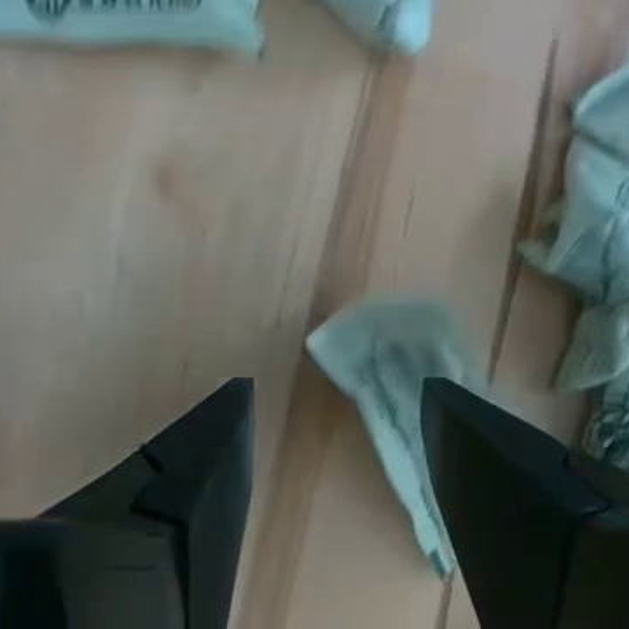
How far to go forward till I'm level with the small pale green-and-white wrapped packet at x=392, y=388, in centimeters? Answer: The forward offset of the small pale green-and-white wrapped packet at x=392, y=388 from the gripper's fingertips along the gripper's axis is 0.6 centimeters.
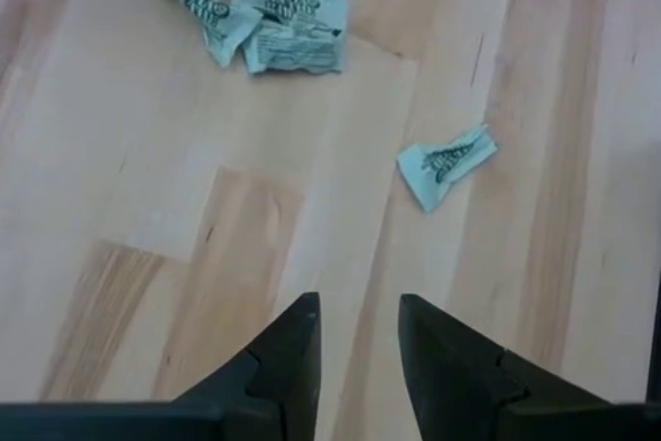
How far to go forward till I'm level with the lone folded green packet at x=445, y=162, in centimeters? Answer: The forward offset of the lone folded green packet at x=445, y=162 from the gripper's fingertips along the gripper's axis is 13.9 centimeters.
